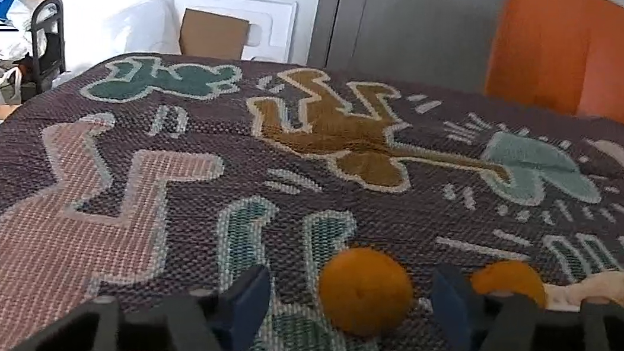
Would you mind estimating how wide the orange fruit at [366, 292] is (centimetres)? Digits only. 3.9
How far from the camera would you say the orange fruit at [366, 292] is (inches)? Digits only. 6.5
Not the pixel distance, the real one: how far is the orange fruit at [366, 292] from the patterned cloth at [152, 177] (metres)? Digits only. 0.143
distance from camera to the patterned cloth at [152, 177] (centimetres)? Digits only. 23.1
